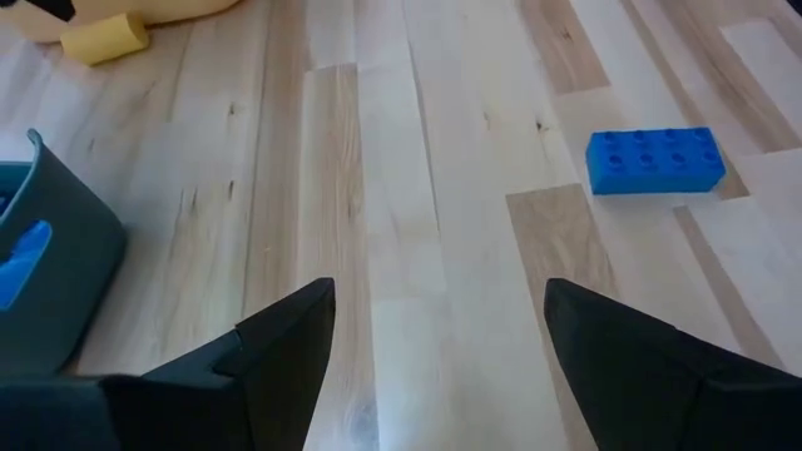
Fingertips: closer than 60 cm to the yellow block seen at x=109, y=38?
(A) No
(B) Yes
(B) Yes
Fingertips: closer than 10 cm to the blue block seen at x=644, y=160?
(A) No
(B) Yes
(A) No
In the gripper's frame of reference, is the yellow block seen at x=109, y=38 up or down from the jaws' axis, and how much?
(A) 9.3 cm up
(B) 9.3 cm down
(A) 9.3 cm up
